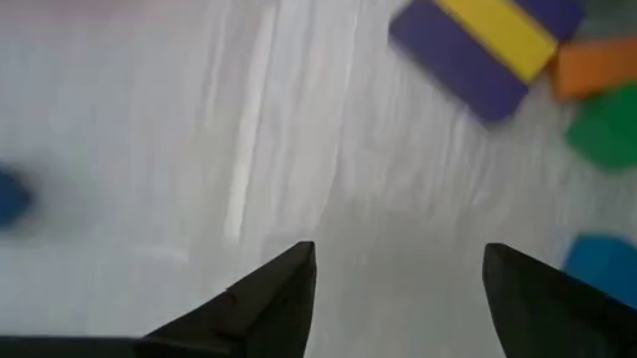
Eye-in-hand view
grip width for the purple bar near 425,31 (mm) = 26
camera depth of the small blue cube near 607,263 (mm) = 184
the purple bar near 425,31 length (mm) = 75
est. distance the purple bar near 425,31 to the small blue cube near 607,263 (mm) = 140
